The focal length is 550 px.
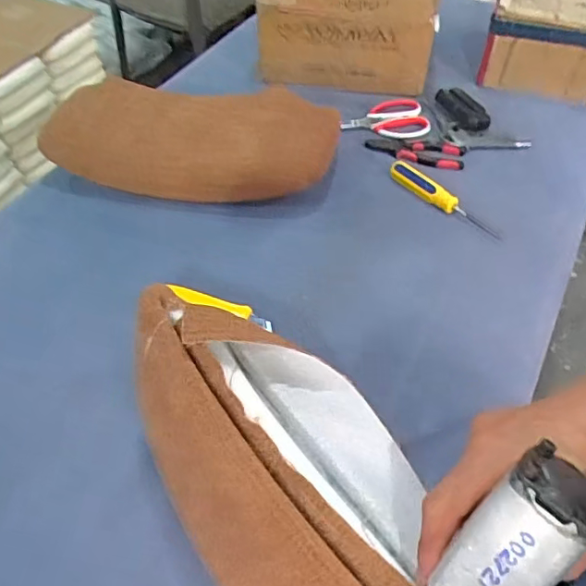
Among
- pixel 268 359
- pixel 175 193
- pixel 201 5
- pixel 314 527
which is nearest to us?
pixel 314 527

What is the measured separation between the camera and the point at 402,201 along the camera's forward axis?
31.78 inches

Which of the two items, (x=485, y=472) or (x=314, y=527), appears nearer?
(x=485, y=472)

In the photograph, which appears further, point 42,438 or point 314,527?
point 42,438

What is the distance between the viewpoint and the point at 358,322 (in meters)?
0.683

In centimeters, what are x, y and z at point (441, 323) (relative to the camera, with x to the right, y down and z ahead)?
(18.7, 3.9, 69.2)

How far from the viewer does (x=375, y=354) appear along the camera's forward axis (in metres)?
0.653

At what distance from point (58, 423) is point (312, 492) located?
0.363m

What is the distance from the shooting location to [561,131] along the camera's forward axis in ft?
2.930

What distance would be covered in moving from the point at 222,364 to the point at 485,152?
65.7cm

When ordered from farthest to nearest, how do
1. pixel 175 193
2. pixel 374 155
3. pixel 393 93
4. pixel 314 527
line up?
pixel 393 93
pixel 374 155
pixel 175 193
pixel 314 527

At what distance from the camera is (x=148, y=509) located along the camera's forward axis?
50.5cm

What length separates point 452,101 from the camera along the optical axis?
3.093ft

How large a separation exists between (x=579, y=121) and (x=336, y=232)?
1.584 ft

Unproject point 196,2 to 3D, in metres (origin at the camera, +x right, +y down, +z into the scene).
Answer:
(-0.374, -1.125, 2.120)

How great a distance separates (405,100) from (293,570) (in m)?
0.836

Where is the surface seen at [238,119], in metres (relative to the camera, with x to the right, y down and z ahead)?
(-0.082, -0.262, 0.828)

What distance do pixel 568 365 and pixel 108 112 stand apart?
1305 millimetres

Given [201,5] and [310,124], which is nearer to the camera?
[310,124]

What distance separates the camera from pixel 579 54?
35.64 inches

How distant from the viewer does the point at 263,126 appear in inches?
32.02

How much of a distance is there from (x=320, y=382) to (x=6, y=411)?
1.303 feet

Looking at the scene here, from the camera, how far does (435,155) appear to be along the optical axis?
871 mm
